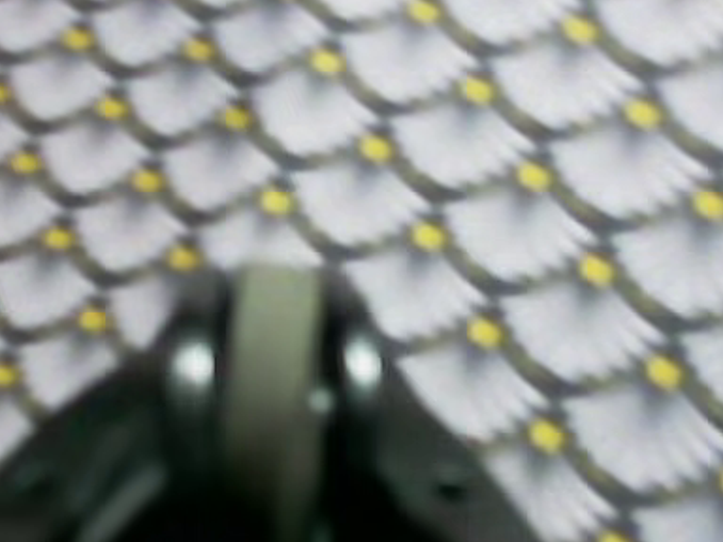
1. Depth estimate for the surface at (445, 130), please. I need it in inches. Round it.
~10 inches
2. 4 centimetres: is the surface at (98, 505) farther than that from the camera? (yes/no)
yes
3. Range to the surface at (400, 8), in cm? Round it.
~28 centimetres
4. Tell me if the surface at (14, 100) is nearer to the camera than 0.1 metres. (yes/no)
no
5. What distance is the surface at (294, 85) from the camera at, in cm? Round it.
~27 centimetres
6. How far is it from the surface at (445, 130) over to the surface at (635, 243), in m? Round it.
~0.05 metres
